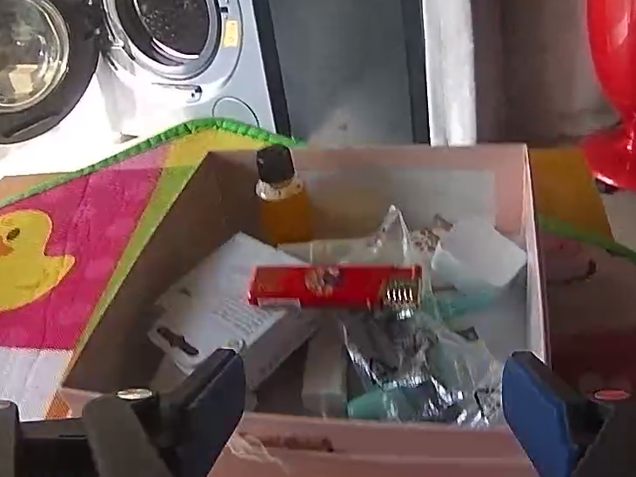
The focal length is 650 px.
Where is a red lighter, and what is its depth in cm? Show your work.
Pixel: (333, 286)
Opposite edges: (249, 287), (423, 287)
Span in pixels = 423 - 249 = 174 px
True span ~ 8.2 cm
Distance from the camera = focal length * true span / span in pixels = 650 * 8.2 / 174 = 30.6 cm
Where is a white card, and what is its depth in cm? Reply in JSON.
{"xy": [224, 311], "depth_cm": 30.2}
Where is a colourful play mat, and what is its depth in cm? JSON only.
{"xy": [16, 258], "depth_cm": 43.1}
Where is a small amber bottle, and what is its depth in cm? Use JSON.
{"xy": [283, 202], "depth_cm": 36.1}
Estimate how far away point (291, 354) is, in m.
0.31
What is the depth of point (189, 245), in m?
0.36
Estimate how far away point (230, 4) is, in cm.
137.2
